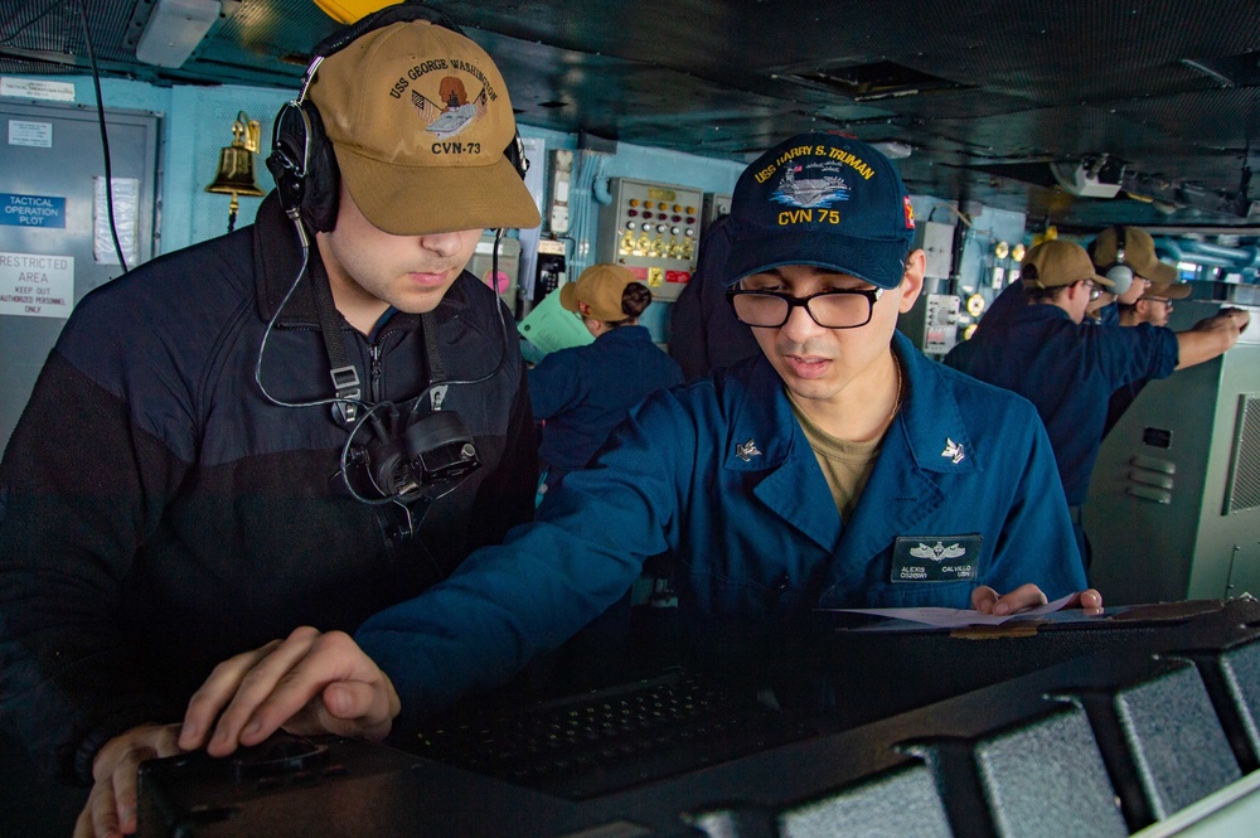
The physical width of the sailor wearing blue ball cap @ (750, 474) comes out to 46.6 centimeters.
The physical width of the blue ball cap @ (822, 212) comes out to 18.5 centimeters.
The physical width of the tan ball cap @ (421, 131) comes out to 17.9 centimeters.
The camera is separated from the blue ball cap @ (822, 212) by 140.5 centimeters.
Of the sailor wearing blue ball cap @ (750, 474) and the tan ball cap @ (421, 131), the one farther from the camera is the sailor wearing blue ball cap.
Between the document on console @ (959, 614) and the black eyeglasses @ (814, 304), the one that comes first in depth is the document on console.
